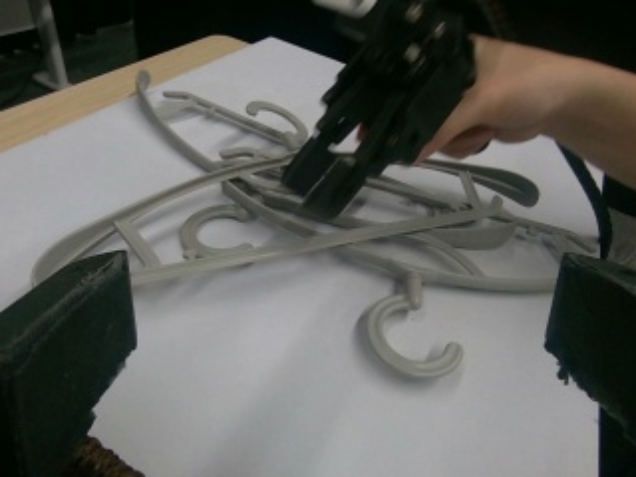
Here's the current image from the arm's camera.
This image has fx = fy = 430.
Camera-to-point (42,315) range (cm)?
6.1

What distance is there between point (42,315) and point (481,54) (cm)?
29.4

Depth estimate for point (265,116), please. [cm]
49.4

